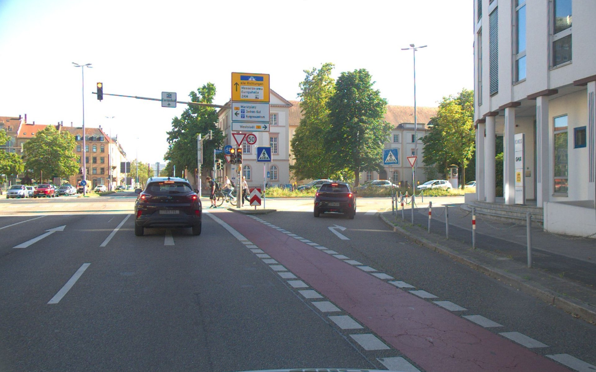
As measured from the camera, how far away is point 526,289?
7.59m

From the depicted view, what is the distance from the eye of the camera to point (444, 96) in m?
50.6

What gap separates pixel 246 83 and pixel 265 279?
20451 mm

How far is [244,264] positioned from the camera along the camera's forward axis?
9.26 metres

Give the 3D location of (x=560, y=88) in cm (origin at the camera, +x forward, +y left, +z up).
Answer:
(1622, -834, 291)

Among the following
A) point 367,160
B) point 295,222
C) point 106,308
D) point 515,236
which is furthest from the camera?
point 367,160

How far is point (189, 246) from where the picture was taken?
11608 mm

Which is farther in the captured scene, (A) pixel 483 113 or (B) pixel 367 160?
(B) pixel 367 160

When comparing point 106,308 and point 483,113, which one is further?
point 483,113

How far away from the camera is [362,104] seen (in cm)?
7109

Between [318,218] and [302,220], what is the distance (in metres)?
1.31

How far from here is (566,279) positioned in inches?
299

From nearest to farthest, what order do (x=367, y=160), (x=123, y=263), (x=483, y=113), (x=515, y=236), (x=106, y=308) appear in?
(x=106, y=308)
(x=123, y=263)
(x=515, y=236)
(x=483, y=113)
(x=367, y=160)

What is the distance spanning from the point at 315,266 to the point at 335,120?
196 feet

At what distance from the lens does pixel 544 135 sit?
53.8 feet

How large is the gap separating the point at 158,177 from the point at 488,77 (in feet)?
46.9

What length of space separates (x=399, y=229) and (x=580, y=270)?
8310 millimetres

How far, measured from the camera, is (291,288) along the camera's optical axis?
7211 millimetres

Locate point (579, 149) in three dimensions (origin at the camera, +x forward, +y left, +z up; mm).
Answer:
(16652, -9196, 1059)

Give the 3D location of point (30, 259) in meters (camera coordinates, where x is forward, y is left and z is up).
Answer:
(9.52, 5.18, -1.39)

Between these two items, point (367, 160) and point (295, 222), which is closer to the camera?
point (295, 222)

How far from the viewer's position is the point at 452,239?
1315cm

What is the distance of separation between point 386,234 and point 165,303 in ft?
34.6
